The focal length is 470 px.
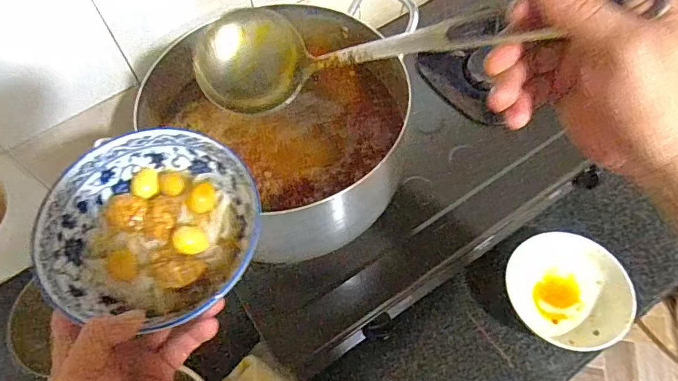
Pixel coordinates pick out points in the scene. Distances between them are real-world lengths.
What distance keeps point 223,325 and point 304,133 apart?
30.0 centimetres

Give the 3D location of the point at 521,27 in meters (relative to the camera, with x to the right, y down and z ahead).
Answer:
(0.106, -0.095, 0.283)

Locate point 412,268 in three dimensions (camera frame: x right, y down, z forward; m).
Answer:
(0.106, 0.114, 0.696)

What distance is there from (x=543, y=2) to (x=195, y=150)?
28.8cm

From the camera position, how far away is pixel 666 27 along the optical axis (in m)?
0.248

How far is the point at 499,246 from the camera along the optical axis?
77.0 centimetres

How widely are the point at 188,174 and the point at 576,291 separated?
1.959 ft

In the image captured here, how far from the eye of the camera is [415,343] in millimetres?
696

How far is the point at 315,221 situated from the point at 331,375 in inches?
9.03

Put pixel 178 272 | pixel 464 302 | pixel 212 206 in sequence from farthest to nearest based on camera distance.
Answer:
pixel 464 302 → pixel 212 206 → pixel 178 272

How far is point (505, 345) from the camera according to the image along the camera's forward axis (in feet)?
2.313

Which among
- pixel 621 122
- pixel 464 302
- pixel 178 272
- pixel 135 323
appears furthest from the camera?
pixel 464 302

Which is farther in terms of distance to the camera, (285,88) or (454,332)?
(454,332)

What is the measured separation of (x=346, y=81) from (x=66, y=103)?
38.8 cm

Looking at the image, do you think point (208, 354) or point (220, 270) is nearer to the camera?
point (220, 270)

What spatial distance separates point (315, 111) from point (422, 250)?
252mm

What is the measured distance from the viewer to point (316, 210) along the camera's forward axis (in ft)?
2.085

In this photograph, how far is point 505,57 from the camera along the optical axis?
292 millimetres

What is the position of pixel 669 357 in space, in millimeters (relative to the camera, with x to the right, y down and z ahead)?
(878, 445, 1293)

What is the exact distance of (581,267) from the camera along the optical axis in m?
0.724

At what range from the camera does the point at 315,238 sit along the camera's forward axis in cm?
63.5

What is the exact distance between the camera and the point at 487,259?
2.463ft

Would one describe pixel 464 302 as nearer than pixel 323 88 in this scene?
No
